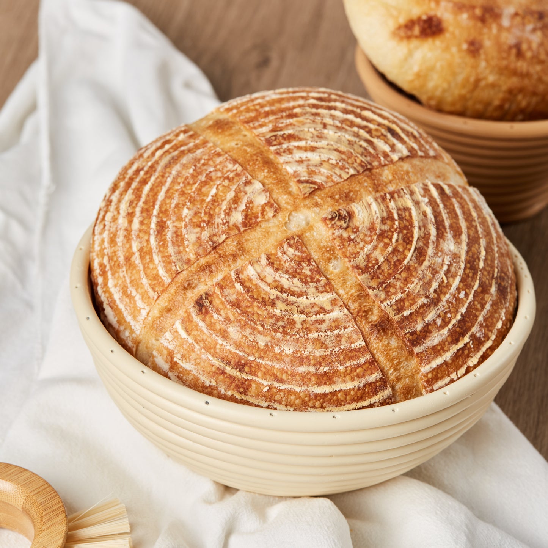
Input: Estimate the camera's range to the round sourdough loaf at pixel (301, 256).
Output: 18.5 inches
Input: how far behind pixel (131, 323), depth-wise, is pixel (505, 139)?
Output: 5.8 inches
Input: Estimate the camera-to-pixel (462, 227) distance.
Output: 19.7 inches
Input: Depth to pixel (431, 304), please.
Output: 18.6 inches
